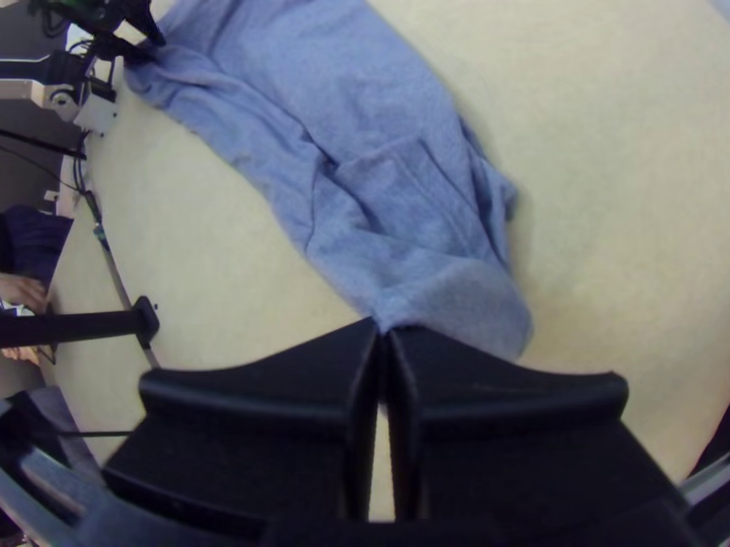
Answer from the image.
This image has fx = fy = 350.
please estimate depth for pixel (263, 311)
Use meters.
The camera is 0.296 m from pixel (263, 311).
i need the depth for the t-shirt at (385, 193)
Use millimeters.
I'd say 236 mm.
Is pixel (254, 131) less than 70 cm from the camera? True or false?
true
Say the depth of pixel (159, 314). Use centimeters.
It's roughly 34.2 cm from the lens.
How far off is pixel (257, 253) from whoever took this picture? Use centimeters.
Approximately 29.7 cm.
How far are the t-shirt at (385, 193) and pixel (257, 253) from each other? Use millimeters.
Roughly 131 mm.
